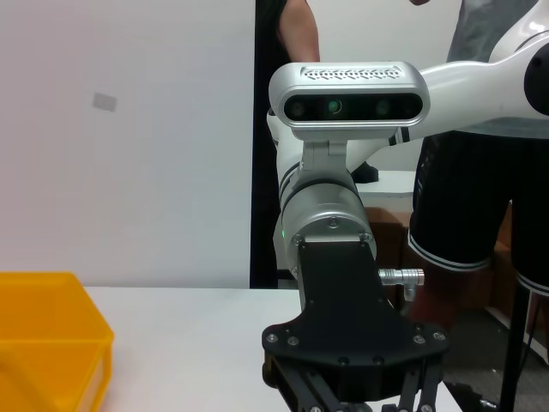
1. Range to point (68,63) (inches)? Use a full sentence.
Along the camera's viewing axis, point (68,63) is 27.6 inches out.
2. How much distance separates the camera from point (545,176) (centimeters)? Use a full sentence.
The distance between the lens and point (545,176) is 105.8 centimeters.
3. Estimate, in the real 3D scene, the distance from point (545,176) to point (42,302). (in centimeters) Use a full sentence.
From point (545,176) to point (42,302) it is 97.3 centimeters.
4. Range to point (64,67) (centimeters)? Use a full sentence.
Point (64,67) sits 70.2 centimeters from the camera.
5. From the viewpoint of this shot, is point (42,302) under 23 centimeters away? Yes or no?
no
